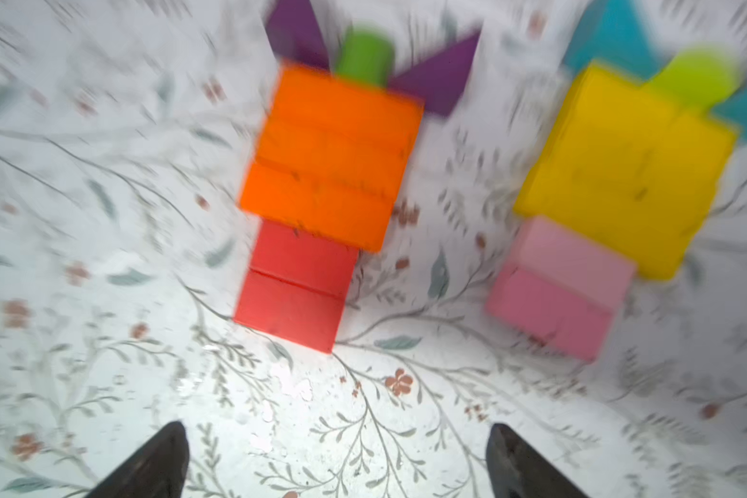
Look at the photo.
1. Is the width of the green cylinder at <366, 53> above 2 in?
No
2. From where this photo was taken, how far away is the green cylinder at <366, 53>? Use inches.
7.5 in
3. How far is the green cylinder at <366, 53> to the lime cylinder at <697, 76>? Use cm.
17.7 cm
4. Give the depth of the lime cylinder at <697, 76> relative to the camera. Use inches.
6.7 in
